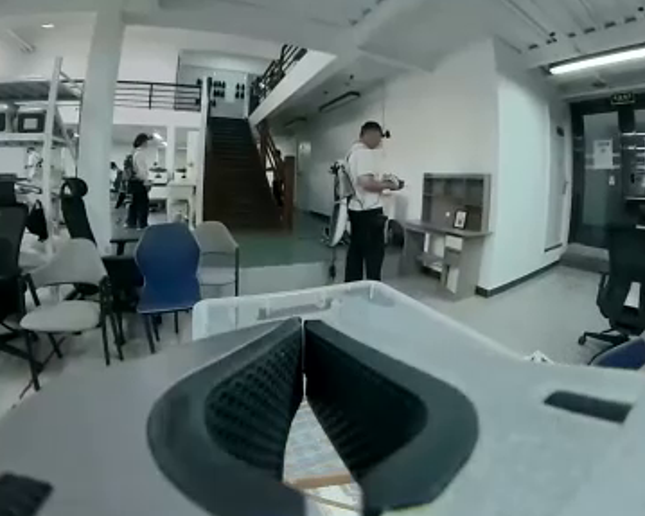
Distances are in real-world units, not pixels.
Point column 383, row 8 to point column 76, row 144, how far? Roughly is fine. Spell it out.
three hundred four centimetres
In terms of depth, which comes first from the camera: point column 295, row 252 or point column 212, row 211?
point column 295, row 252
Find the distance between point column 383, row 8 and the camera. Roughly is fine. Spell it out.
one hundred seventy-five centimetres
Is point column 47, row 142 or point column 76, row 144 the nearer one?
point column 47, row 142
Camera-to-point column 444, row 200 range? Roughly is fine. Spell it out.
three hundred nine centimetres
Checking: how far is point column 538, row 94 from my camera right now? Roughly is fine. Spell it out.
two hundred sixty-two centimetres
